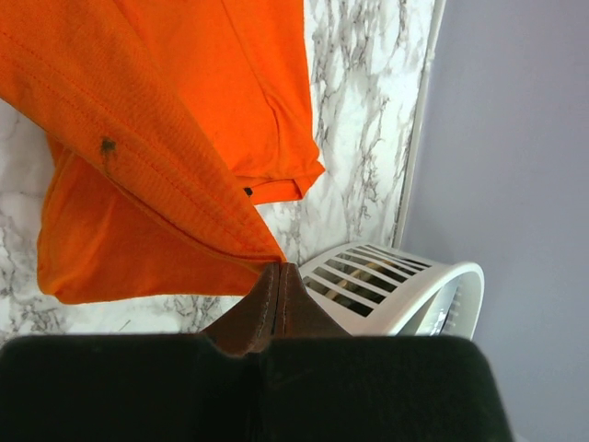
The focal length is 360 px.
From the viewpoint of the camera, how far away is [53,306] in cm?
26.4

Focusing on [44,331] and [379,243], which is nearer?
[44,331]

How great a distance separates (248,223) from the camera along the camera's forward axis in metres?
0.176

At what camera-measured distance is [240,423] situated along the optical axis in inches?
2.26

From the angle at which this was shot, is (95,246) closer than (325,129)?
Yes

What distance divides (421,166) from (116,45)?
517mm

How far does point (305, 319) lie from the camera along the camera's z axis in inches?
3.43

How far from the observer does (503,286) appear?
21.59 inches

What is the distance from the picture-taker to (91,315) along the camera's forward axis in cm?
28.8

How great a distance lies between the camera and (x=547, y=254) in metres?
0.491

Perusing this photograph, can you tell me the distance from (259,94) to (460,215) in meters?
0.400

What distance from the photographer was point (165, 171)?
174 mm

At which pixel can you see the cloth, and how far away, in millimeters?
[138,138], 173 millimeters

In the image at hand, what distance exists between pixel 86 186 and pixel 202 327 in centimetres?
21.5

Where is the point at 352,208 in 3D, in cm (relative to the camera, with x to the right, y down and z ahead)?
(7.6, -2.0, 50.4)

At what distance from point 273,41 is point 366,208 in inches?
11.23

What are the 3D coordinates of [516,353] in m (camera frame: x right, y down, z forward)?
(0.343, 0.203, 0.558)

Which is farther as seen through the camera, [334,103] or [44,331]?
[334,103]
